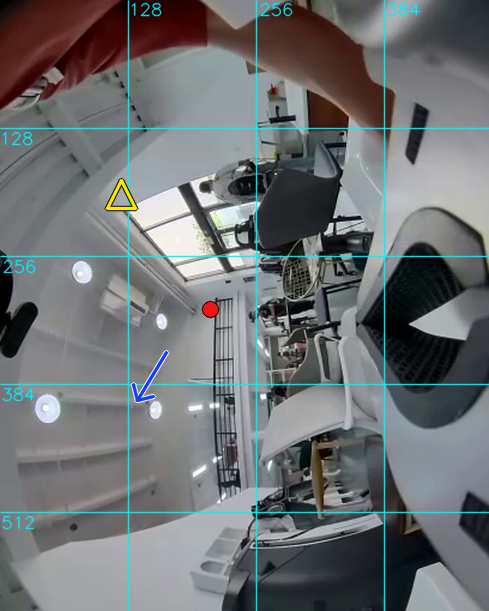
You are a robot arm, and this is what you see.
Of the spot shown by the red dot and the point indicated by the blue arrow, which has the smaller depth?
The point indicated by the blue arrow
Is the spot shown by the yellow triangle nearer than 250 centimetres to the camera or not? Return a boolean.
False
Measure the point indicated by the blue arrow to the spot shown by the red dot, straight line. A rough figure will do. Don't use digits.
Three hundred ninety-eight centimetres
